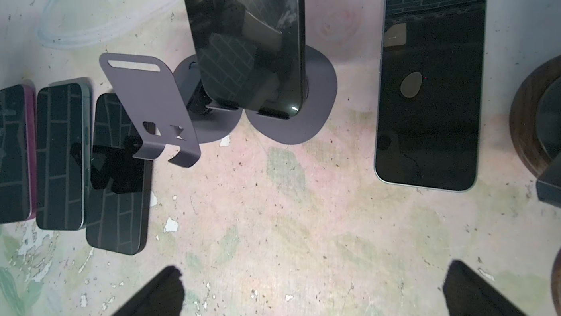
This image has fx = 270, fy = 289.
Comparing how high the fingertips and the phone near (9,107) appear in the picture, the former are lower.
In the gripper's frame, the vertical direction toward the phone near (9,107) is down.
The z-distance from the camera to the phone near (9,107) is 32cm.
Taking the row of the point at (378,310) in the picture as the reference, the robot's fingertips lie above it.
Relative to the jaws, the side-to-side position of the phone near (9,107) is 35cm left.
